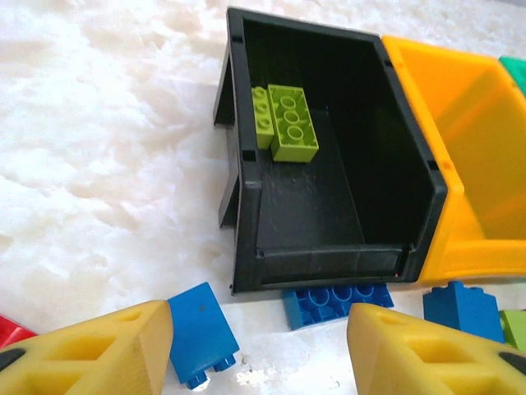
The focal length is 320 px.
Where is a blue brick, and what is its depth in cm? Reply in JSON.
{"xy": [203, 345], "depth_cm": 15.7}
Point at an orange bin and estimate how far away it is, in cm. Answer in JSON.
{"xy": [468, 104], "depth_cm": 29.7}
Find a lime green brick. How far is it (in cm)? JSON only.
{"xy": [294, 143], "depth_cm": 24.9}
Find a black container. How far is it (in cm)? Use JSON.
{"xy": [348, 217], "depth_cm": 25.2}
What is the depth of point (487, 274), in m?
0.221
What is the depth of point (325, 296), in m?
0.196
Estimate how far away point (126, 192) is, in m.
0.219
